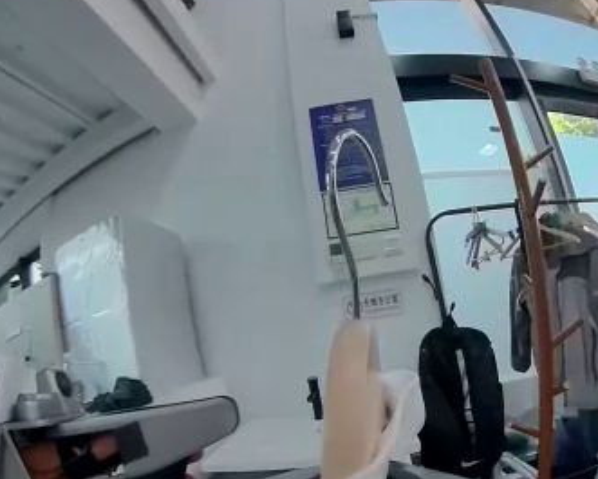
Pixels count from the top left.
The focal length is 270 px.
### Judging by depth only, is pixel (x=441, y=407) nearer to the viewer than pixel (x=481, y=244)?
Yes.

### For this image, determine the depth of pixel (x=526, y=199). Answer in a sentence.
From the lens, pixel (x=526, y=199) is about 0.461m away.

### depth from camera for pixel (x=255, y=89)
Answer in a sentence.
The scene depth at pixel (x=255, y=89) is 1.523m.

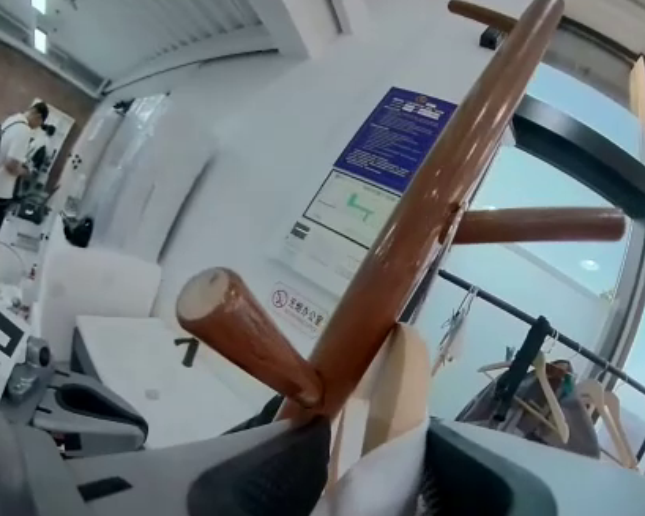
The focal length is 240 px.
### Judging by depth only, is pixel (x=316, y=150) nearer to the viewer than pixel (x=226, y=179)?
Yes.

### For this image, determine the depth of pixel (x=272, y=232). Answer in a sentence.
From the lens, pixel (x=272, y=232) is about 0.927m away.

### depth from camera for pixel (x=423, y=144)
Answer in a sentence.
The scene depth at pixel (x=423, y=144) is 0.770m.

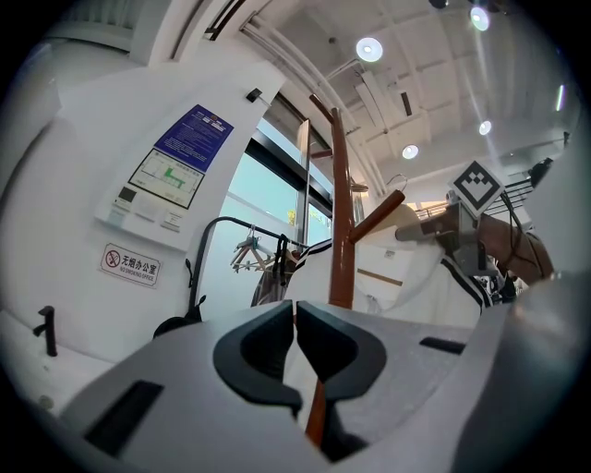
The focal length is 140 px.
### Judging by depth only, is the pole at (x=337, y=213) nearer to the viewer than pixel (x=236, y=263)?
Yes.

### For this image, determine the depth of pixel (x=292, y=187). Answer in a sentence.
From the lens, pixel (x=292, y=187) is about 1.806m away.

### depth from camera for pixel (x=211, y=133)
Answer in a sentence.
The scene depth at pixel (x=211, y=133) is 0.651m.

